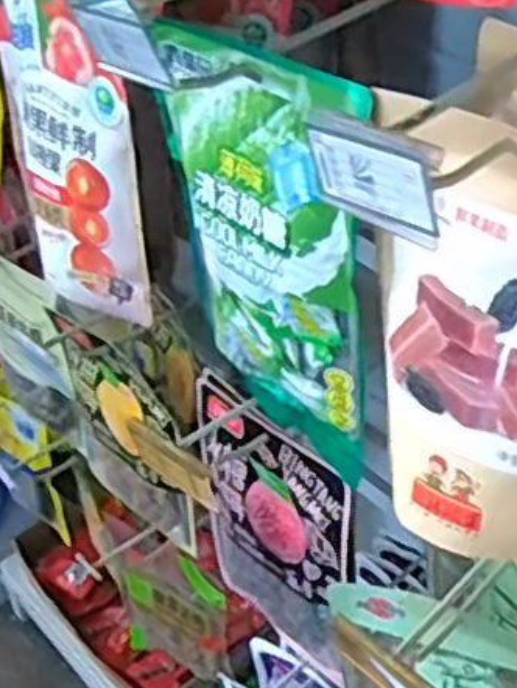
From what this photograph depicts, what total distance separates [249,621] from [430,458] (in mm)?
620

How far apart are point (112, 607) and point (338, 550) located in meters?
1.10

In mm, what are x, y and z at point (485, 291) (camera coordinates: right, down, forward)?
(105, -24, 434)

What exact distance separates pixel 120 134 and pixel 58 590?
4.346 feet

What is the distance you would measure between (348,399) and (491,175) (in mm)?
204

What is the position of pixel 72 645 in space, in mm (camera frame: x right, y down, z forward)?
(-327, 536, 1769)

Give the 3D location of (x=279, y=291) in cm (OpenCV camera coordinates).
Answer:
(1.3, -3.0, 54.2)

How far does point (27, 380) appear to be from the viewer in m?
1.05

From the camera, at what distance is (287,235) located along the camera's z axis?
0.51 m

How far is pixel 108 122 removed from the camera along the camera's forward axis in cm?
61.6

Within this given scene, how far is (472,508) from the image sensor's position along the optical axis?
493 millimetres

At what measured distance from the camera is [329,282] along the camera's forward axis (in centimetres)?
51.0

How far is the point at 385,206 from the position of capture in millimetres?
351

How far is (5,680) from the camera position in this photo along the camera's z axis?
6.188 feet

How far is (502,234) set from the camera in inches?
16.38

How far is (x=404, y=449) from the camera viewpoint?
51.5cm

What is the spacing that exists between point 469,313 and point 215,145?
7.07 inches

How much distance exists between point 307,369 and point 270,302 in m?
0.05
